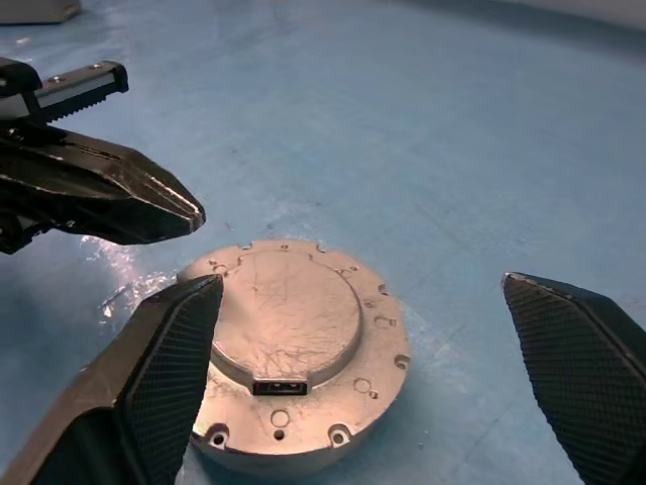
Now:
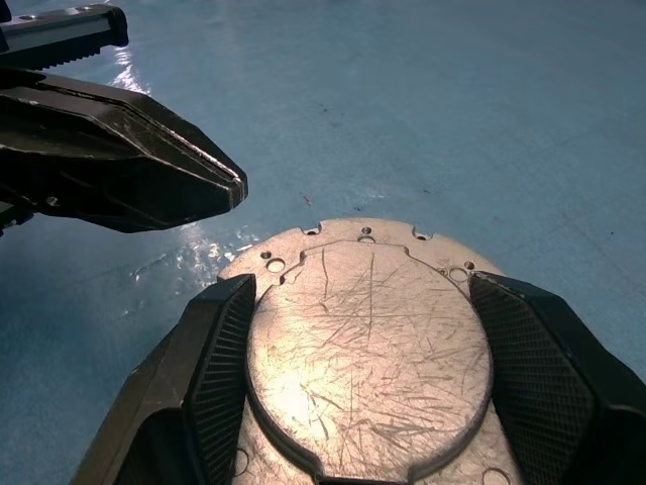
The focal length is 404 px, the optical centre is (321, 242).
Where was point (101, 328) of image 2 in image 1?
[85, 349]
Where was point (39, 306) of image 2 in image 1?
[31, 343]
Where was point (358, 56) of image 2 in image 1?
[256, 100]
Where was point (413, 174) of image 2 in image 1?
[307, 192]
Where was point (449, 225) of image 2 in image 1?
[336, 227]
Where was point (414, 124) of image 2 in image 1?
[305, 153]
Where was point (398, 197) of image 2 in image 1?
[297, 212]
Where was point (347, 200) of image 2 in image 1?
[260, 221]
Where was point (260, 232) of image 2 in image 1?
[196, 257]
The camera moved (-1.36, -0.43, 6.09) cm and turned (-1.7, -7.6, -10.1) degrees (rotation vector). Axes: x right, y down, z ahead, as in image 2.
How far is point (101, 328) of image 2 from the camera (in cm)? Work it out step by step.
Same point in image 1: (85, 349)
Lens distortion: small
Corrected for the turn = (85, 349) rotated by (1.7, 7.6, 10.1) degrees = (140, 294)
Parallax in x = 140 − 101 = 39 px
Pixels from centre = 140 − 321 = -181 px
Depth = (focal length × move right − pixels from centre × move ahead) ÷ parallax = (404 × (-1.36) − (-181) × 6.09) ÷ 39 = (-549.44 − (-1102.29)) ÷ 39 = 552.85 ÷ 39 = 14.2 cm
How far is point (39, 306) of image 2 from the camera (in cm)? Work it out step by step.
Same point in image 1: (31, 343)
Lens distortion: small
Corrected for the turn = (31, 343) rotated by (1.7, 7.6, 10.1) degrees = (96, 279)
Parallax in x = 96 − 39 = 57 px
Pixels from centre = 96 − 321 = -225 px
Depth = (focal length × move right − pixels from centre × move ahead) ÷ parallax = (404 × (-1.36) − (-225) × 6.09) ÷ 57 = (-549.44 − (-1370.25)) ÷ 57 = 820.81 ÷ 57 = 14.4 cm
